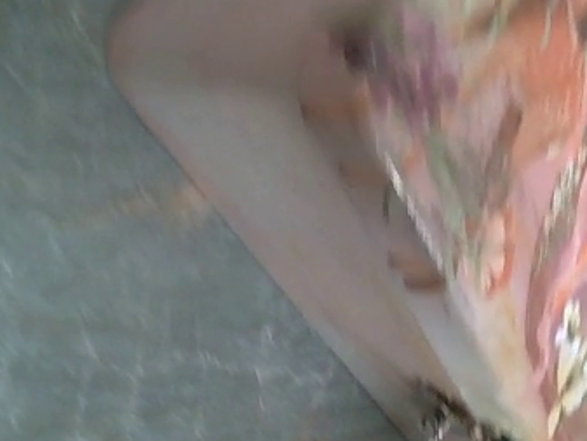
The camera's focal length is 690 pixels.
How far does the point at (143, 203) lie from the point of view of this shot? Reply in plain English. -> Estimated at 18.2 cm.
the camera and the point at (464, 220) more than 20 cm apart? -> no
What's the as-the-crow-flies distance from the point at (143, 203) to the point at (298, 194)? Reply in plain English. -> Around 5.6 cm, point to point.
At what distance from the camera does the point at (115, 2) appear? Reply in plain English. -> It's about 16.8 cm away.
